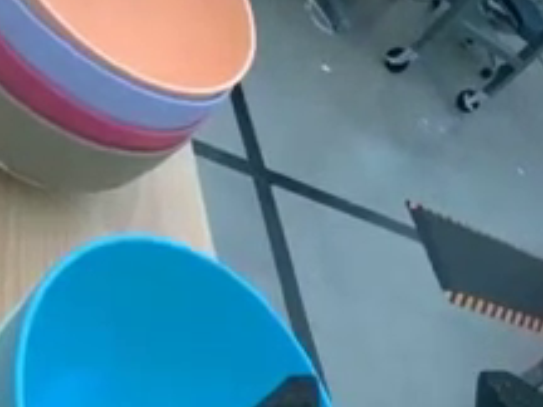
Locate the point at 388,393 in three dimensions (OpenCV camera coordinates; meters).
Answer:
(0.339, 0.548, 2.302)

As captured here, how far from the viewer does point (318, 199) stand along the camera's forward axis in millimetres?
2742

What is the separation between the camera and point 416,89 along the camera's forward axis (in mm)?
3983

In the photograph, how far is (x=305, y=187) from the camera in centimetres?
275.4

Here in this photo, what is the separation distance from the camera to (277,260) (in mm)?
2381

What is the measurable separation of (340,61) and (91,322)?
3.395 metres

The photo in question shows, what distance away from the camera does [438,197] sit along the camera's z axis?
11.088ft

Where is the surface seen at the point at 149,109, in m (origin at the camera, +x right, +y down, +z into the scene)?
(-0.058, -0.044, 0.399)

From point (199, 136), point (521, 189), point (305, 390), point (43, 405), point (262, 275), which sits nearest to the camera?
point (305, 390)

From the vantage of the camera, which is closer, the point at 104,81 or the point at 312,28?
the point at 104,81

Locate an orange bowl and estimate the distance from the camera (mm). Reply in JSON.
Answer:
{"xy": [111, 13], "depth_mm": 450}

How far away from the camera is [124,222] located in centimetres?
49.8

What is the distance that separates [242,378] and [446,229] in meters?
2.993

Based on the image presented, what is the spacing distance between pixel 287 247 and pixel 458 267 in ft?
3.049

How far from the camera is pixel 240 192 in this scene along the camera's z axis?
8.187 ft

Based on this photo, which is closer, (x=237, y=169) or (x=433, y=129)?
(x=237, y=169)

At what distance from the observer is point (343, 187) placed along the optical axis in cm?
292.2

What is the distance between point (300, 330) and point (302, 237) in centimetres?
39.7
